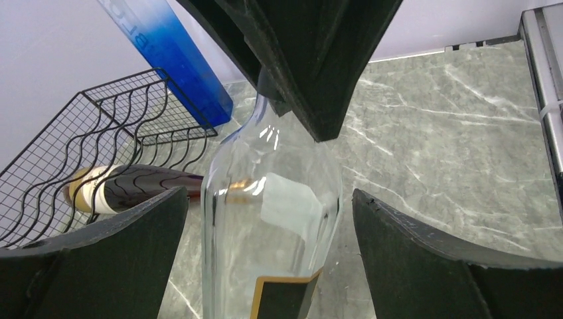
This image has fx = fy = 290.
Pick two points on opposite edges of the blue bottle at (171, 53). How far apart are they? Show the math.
Actual size ≈ 7.1 cm
Edges: (155, 67), (190, 38)
Apparent size = √((190 - 155)² + (67 - 38)²) = 45 px
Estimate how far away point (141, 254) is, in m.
0.100
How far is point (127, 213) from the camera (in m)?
0.105
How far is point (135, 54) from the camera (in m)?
0.661
